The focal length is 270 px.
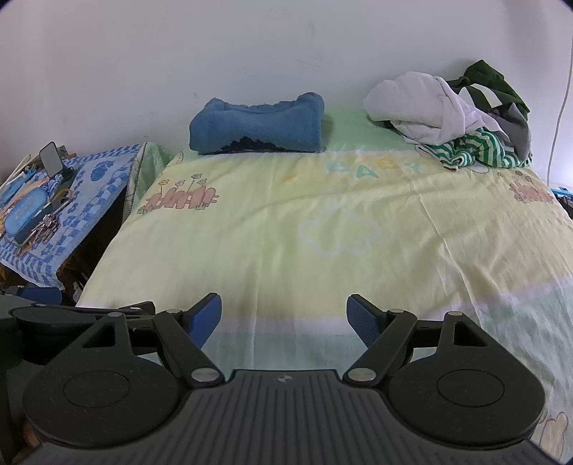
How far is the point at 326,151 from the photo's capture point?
0.449m

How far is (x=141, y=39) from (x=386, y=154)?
2.112 ft

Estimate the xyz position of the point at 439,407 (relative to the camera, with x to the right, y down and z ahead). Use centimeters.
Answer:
(3.3, 3.7, 4.1)

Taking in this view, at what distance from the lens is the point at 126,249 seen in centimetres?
30.8

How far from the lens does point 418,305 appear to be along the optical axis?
0.227 meters

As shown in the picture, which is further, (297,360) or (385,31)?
(385,31)

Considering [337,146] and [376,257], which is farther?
[337,146]

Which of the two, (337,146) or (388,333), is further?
(337,146)

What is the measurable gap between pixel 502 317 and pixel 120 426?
0.304 meters

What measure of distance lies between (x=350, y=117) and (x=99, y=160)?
64.8cm

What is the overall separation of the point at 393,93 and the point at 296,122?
204 mm

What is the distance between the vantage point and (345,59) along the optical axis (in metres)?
0.503

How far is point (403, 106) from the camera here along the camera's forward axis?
429 millimetres

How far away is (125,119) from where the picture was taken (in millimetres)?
628

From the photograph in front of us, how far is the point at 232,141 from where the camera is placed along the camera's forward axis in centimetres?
43.5

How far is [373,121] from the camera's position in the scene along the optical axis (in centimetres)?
54.2

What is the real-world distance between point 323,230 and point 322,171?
0.436 ft

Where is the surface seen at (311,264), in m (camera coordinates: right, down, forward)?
(0.026, 0.031, 0.275)

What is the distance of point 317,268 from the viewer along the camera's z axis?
0.270m

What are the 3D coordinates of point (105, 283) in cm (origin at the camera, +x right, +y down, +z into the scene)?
(-22.0, 6.0, 26.9)

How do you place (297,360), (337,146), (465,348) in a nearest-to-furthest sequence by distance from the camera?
(465,348) < (297,360) < (337,146)

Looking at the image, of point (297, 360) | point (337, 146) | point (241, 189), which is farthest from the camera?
point (337, 146)

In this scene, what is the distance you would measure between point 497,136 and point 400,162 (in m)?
0.217
